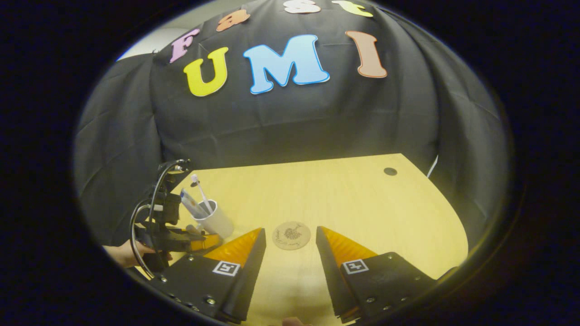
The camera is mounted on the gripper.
**Is the surface at (203, 139) farther from the camera than the surface at (202, 95), or is it the other way around?**
the surface at (203, 139)

**Next, the distance between the surface at (357, 102) and the surface at (202, 95).**
73.9 cm

**Depth reading at the surface at (205, 156)?**
74.7 cm

**I'd like the distance from the camera to the surface at (226, 98).**
57.1 cm

**how much farther is the surface at (308, 119) compared to the surface at (390, 185)**
19.3 cm

**What's the z-distance of the surface at (357, 102) from the camera?**
48.4 cm

